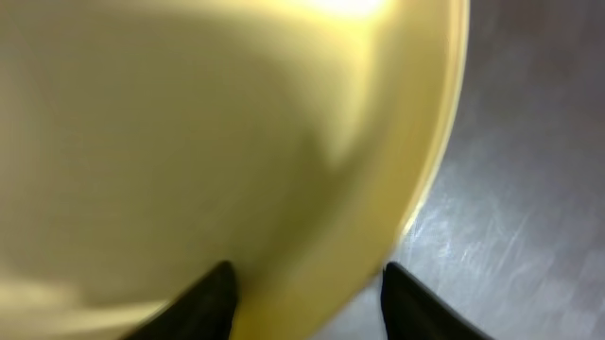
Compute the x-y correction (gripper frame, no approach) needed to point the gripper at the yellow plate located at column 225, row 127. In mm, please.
left by 22 mm / up by 44 mm
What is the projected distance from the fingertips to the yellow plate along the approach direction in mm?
15 mm
